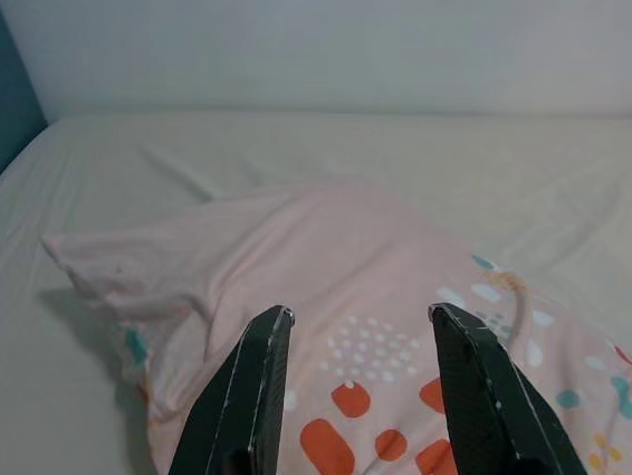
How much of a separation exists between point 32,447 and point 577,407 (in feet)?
1.444

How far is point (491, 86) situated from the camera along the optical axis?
2.948 feet

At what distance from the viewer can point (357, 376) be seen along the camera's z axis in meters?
0.293

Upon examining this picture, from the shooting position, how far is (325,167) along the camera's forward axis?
75.7 cm

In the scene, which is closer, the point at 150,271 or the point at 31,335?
the point at 150,271

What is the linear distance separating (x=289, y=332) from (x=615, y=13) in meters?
1.011

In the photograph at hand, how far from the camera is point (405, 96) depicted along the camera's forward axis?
0.903m

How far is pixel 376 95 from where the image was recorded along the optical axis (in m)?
0.901

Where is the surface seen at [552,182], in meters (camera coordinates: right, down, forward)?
(0.404, -0.094, 0.763)

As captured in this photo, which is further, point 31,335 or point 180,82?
point 180,82

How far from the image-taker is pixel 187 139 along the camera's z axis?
80.7cm

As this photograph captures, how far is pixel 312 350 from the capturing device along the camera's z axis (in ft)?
1.010

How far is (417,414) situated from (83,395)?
335mm

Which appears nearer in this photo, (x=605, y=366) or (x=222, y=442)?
(x=222, y=442)

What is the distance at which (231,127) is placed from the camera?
83.5cm

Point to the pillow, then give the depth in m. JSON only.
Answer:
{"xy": [251, 246], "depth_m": 0.392}

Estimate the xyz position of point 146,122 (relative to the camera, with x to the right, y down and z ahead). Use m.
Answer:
(-0.310, -0.211, 0.847)

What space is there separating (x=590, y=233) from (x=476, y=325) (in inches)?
26.56
